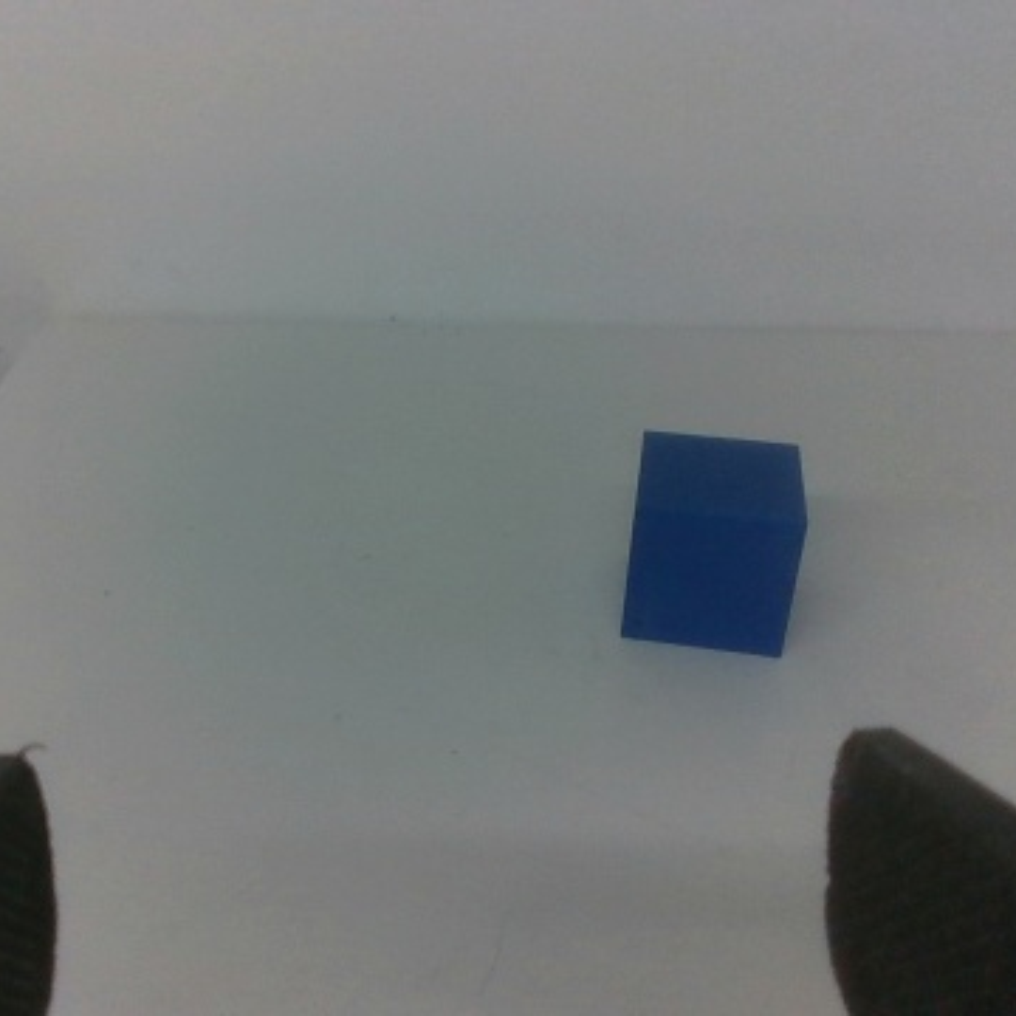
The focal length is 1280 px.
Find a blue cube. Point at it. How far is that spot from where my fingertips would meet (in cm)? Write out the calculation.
Where the fingertips would meet: pixel (439, 841), depth ≈ 11.9 cm
Blue cube: pixel (721, 489), depth ≈ 38.9 cm
Forward = object depth − fingertip depth = 38.9 − 11.9 = 27.0 cm
Right of the fingertips ≈ 9.5 cm
Down from the fingertips ≈ -3.7 cm
Distance = √(forward² + right² + down²) = √(27.0² + 9.5² + (-3.7)²) = 28.9 cm
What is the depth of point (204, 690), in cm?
39.1
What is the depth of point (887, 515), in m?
0.473
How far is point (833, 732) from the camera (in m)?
0.373
